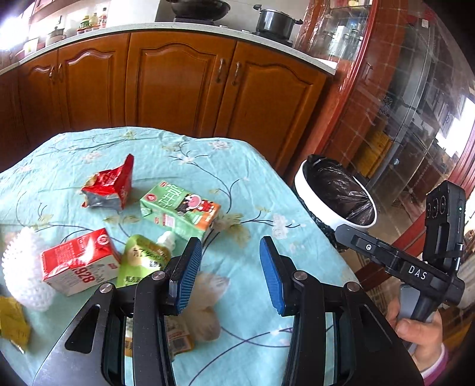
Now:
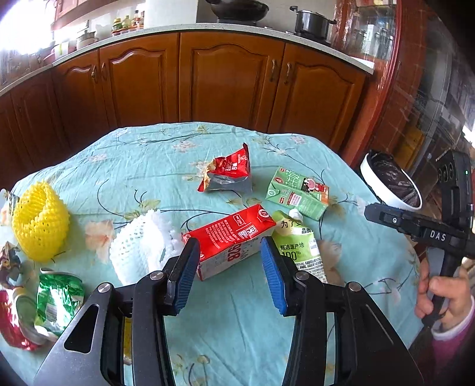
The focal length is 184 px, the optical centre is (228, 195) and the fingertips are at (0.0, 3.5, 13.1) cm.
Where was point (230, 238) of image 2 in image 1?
[70, 261]
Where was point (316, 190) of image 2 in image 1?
[198, 210]
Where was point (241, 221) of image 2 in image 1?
[83, 246]
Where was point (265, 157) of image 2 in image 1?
[166, 167]
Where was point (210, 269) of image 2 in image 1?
[66, 287]
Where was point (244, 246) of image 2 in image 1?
[93, 270]
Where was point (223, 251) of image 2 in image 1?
[63, 273]
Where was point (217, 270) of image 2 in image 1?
[75, 290]
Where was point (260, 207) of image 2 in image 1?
[103, 231]
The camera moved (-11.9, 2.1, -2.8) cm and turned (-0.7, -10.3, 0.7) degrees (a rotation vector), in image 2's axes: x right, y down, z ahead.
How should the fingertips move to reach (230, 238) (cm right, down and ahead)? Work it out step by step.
Match in image 1: (70, 261)
Lens distortion: too large to triangulate
Estimated depth ≈ 15.9 cm
Right of the camera = (x − centre x) × depth / focal length = (230 − 228) × 15.9 / 184 = 0.2 cm
Down from the camera = (y − centre y) × depth / focal length = (238 − 195) × 15.9 / 184 = 3.7 cm
From the fingertips = (right, down, depth) − fingertips = (0.2, 3.7, 15.9) − (0.0, 3.5, 13.1) = (0.2, 0.2, 2.8) cm
Is that point where the fingertips would close? no
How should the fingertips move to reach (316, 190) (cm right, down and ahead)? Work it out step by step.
Match in image 1: (198, 210)
Lens distortion: too large to triangulate
Estimated depth ≈ 23.4 cm
Right of the camera ≈ 12.2 cm
Down from the camera ≈ -0.6 cm
From the fingertips = (right, down, depth) − fingertips = (12.2, -0.6, 23.4) − (0.0, 3.5, 13.1) = (12.2, -4.1, 10.3) cm
Is that point where the fingertips would close? no
